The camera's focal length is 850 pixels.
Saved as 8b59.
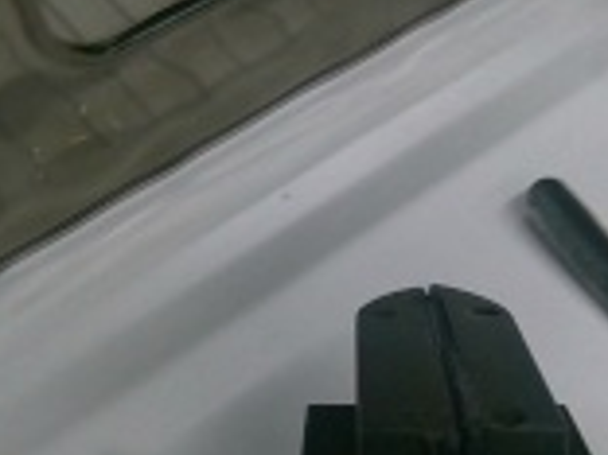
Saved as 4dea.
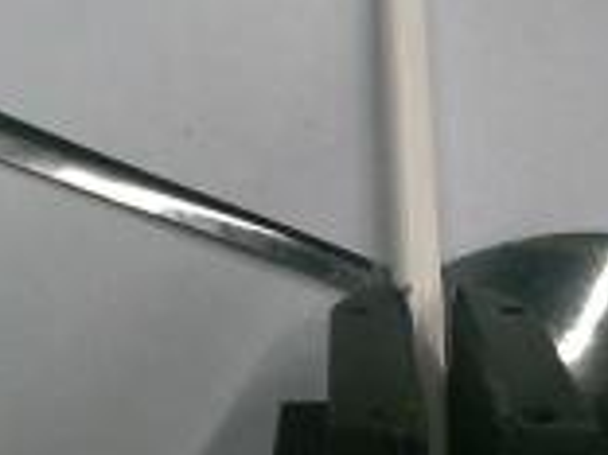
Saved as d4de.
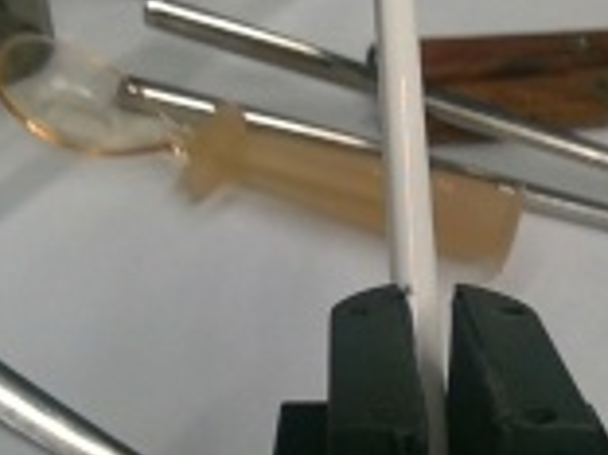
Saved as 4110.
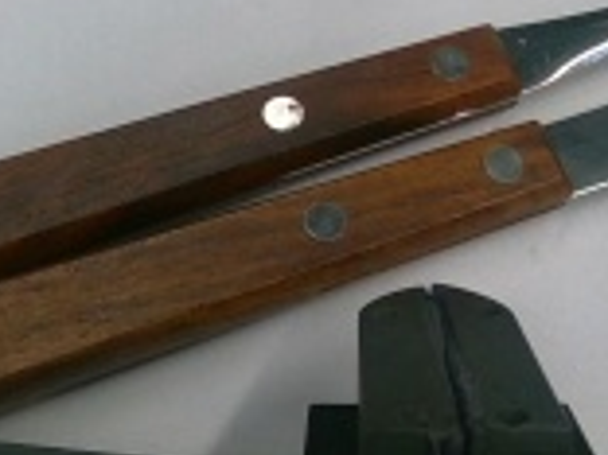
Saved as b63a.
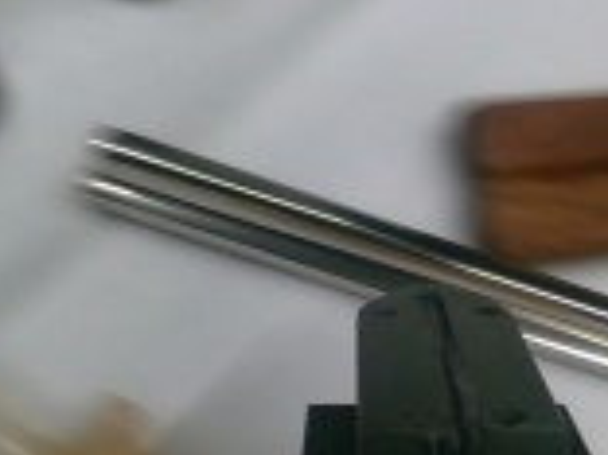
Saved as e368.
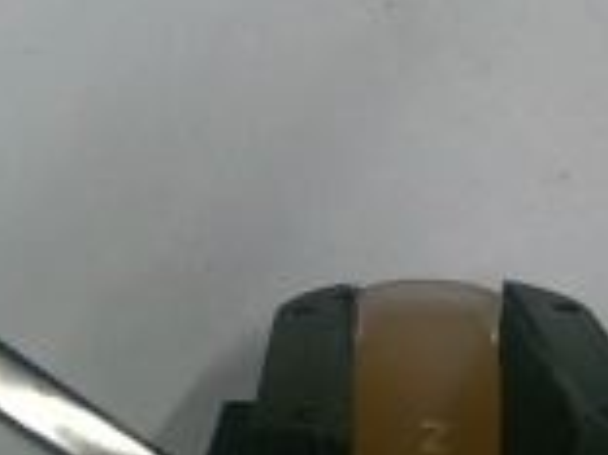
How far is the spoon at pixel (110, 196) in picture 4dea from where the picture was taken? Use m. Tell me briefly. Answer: Roughly 0.13 m.
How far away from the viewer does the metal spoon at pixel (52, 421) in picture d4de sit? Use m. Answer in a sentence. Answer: The camera is 0.17 m from the metal spoon at pixel (52, 421) in picture d4de.
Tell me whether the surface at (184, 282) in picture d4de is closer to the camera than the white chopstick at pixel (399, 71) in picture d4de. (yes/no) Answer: No.
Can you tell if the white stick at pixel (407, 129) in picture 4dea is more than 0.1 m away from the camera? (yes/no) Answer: Yes.
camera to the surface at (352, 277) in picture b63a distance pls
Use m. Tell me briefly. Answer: 0.15 m or so.
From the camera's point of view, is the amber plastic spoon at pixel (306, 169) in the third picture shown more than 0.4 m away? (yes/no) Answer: No.
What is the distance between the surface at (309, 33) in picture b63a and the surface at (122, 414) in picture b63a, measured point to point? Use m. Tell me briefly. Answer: approx 0.09 m
